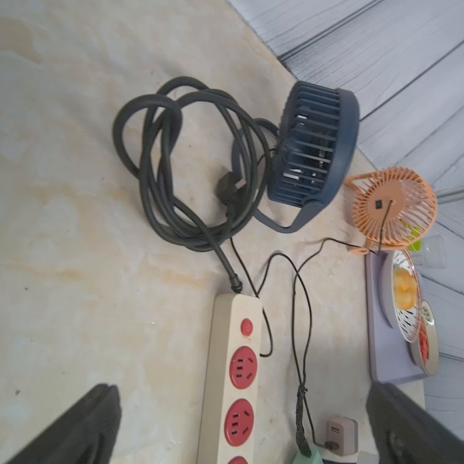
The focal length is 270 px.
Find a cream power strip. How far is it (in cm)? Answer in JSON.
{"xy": [225, 447], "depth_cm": 23.5}
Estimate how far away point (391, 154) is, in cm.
64.7
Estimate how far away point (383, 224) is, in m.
0.444
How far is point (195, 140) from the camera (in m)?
0.294
